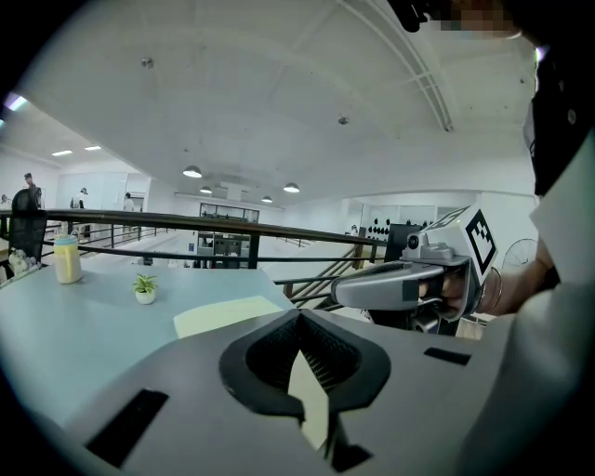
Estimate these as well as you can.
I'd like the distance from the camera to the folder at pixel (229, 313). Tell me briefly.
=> The folder at pixel (229, 313) lies at roughly 1.0 ft from the camera.
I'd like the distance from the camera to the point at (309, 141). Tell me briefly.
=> The camera sees the point at (309, 141) at a depth of 10.8 ft.
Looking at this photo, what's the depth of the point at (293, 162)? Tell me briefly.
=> From the viewpoint of this photo, the point at (293, 162) is 14.0 ft away.
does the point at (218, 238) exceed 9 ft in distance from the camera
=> Yes.
